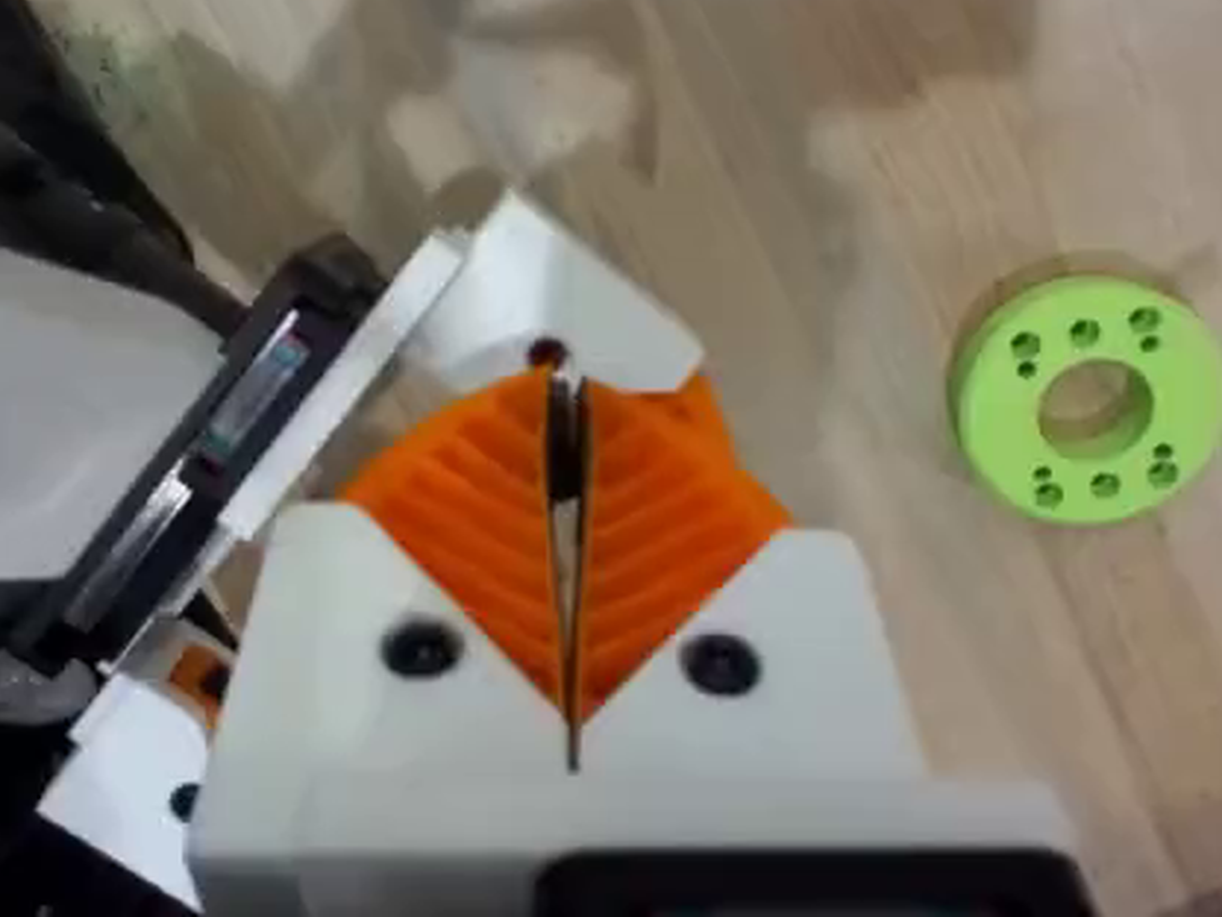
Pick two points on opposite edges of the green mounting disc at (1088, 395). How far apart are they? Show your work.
Physical span ≈ 8.9 cm
Edges: (1088, 277), (1088, 521)
Span in pixels = 521 - 277 = 244 px
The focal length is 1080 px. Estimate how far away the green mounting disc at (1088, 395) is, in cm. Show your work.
Distance = focal length · physical span / span in pixels = 1080 · 8.9 / 244 = 39.4 cm
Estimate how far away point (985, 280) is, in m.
0.379
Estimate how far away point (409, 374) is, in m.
0.411
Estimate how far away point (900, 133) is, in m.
0.367
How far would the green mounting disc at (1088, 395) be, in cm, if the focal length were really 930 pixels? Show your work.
Distance = focal length · physical span / span in pixels = 930 · 8.9 / 244 = 33.9 cm
